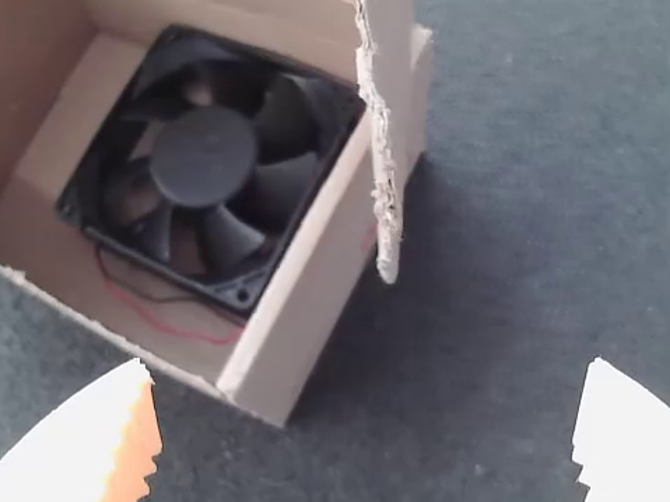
pixel of the black cooling fan:
(210, 171)
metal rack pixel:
no metal rack in view
